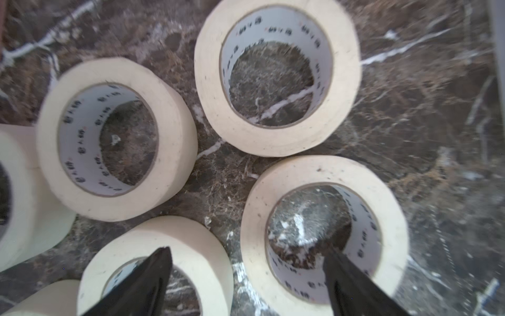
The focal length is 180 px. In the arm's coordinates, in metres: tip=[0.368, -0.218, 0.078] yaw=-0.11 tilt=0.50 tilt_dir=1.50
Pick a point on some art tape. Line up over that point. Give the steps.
Art tape: at (313, 24)
Spot straight below the gripper: (249, 232)
Offset right in the image ≈ 0.046 m
Offset up in the image ≈ 0.138 m
Image right, in the arm's axes = (cos(yaw), sin(yaw)) = (cos(-0.11), sin(-0.11)) = (0.994, -0.110)
Image up, in the arm's axes = (-sin(yaw), cos(yaw)) = (0.110, 0.994)
Move = offset right · image right + offset up · image up = 0.046 · (0.994, -0.110) + 0.138 · (0.110, 0.994) = (0.061, 0.132) m
Goal = tip + move = (0.368, -0.218) + (0.061, 0.132) = (0.429, -0.086) m
Distance to move = √(0.061² + 0.132²) = 0.145 m
Lined up already (within 0.02 m)? 0.145 ≥ 0.02, so no
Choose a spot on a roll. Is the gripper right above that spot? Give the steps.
Roll: at (102, 83)
Spot straight below the gripper: (249, 232)
Offset right in the image ≈ -0.107 m
Offset up in the image ≈ 0.103 m
Image right, in the arm's axes = (cos(yaw), sin(yaw)) = (cos(-0.11), sin(-0.11)) = (0.994, -0.110)
Image up, in the arm's axes = (-sin(yaw), cos(yaw)) = (0.110, 0.994)
Move = offset right · image right + offset up · image up = -0.107 · (0.994, -0.110) + 0.103 · (0.110, 0.994) = (-0.095, 0.114) m
Goal = tip + move = (0.368, -0.218) + (-0.095, 0.114) = (0.273, -0.104) m
Distance to move = √((-0.095)² + 0.114²) = 0.148 m
Lined up (within 0.02 m)? 0.148 ≥ 0.02, so no
